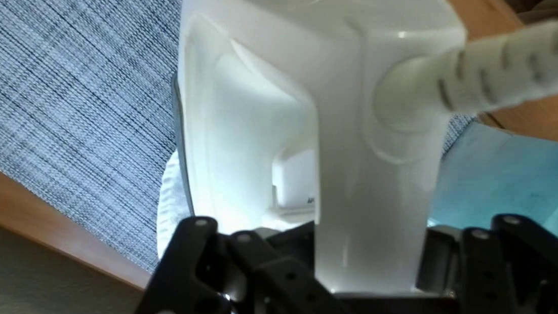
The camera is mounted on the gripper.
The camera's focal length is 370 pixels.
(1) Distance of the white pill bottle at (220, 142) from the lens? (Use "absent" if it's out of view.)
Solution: absent
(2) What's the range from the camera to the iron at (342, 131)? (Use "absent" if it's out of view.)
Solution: The iron at (342, 131) lies at roughly 10.3 cm from the camera.
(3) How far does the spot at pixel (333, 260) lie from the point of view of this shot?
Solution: The spot at pixel (333, 260) lies at roughly 12.0 cm from the camera.
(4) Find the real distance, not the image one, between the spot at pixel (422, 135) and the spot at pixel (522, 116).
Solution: The real-world distance between the spot at pixel (422, 135) and the spot at pixel (522, 116) is approximately 35.8 cm.
